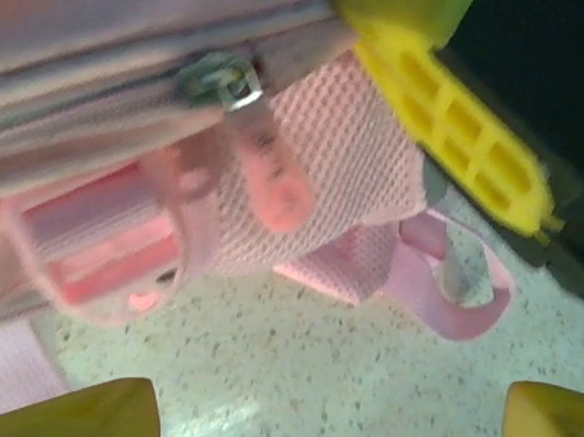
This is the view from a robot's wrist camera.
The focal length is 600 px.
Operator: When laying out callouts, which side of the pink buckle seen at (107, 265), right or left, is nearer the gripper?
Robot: right
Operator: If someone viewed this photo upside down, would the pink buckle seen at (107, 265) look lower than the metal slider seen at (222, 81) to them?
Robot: no
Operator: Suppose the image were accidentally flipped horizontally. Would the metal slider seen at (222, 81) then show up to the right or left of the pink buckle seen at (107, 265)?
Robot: left
